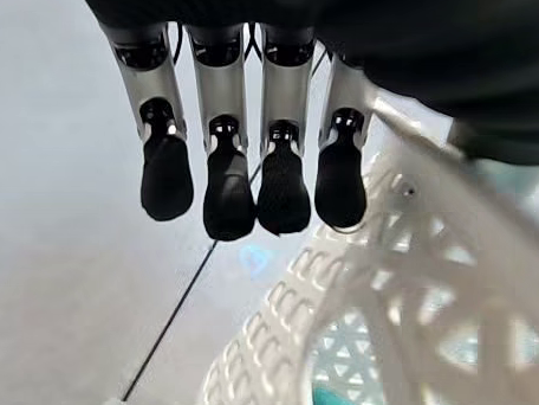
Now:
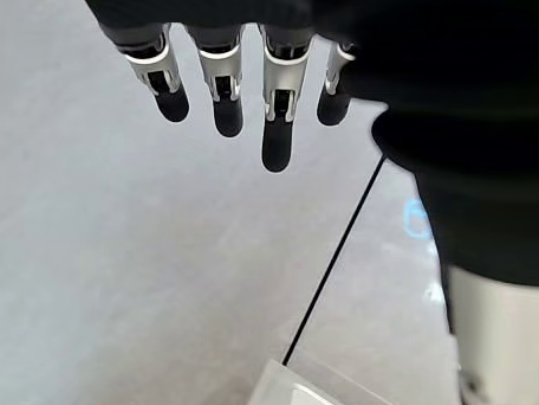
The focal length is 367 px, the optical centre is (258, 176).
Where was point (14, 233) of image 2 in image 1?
out of view
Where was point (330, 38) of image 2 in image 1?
on the gripper
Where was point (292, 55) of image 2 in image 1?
on the gripper
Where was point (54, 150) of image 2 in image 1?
out of view
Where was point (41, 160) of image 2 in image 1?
out of view
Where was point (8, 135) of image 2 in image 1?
out of view
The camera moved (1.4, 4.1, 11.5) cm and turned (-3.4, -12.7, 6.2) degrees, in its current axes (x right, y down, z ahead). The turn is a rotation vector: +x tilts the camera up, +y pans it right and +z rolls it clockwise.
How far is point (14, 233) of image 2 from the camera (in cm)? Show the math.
Match in image 1: out of view, so can't triangulate
Depth ≈ 50.2 cm
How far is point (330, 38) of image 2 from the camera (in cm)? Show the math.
Match in image 1: it moves with the camera, so can't triangulate
Depth ≈ 6.6 cm
